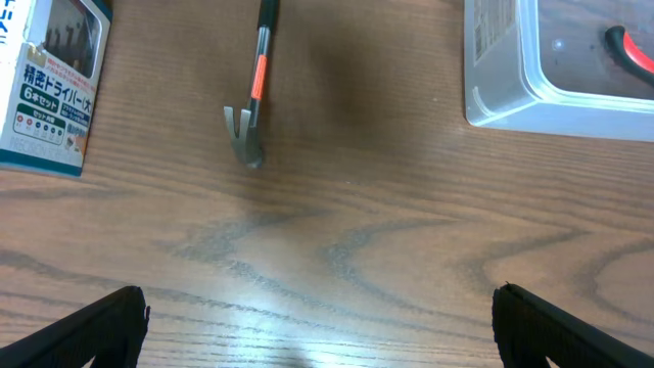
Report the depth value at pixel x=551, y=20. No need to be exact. Around 29 cm.
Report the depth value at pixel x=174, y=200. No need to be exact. Around 25 cm.
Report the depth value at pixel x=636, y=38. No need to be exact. Around 30 cm.
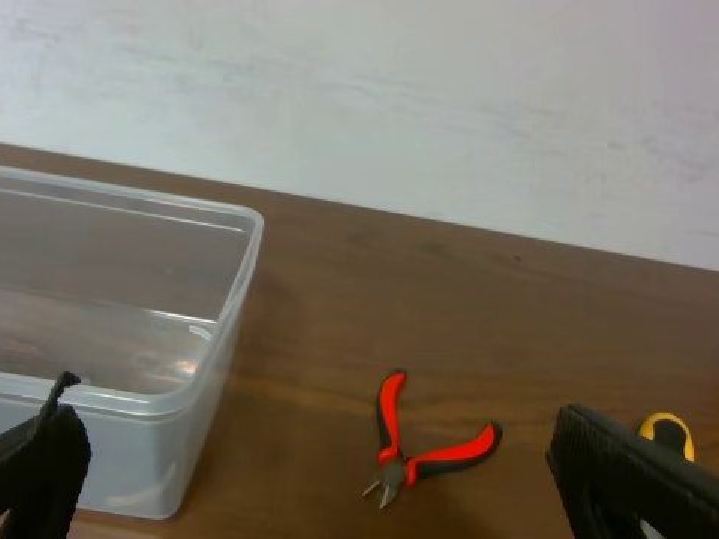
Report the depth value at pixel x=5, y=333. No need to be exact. Around 32 cm.
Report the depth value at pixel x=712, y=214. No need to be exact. Around 60 cm.
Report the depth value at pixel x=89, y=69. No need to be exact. Around 52 cm.
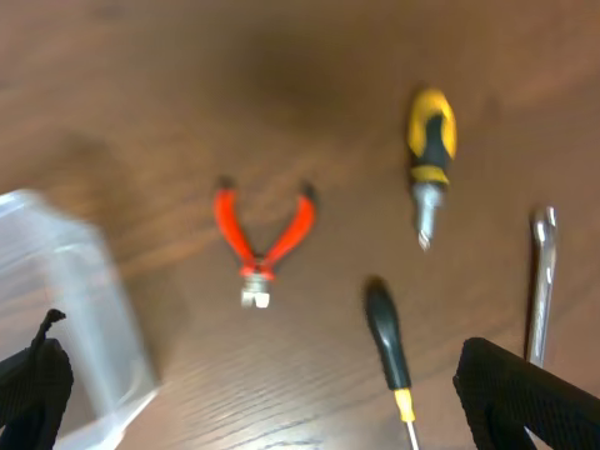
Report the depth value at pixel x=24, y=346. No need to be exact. Around 33 cm.
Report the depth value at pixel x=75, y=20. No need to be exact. Around 36 cm.
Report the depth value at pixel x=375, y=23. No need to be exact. Around 35 cm.
